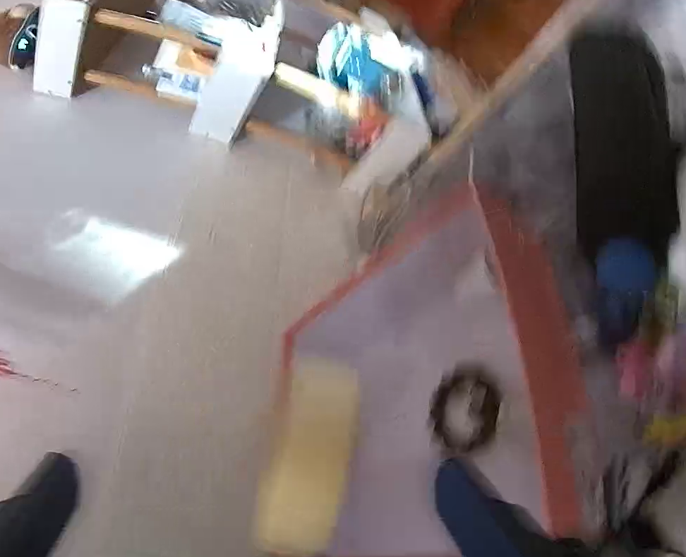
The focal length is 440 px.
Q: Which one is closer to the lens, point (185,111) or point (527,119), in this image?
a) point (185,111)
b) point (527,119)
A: b
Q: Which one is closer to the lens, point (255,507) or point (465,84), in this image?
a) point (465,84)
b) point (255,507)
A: b
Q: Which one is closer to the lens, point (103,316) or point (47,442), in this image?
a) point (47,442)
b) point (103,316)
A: a
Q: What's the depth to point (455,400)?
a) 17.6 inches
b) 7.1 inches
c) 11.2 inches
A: a
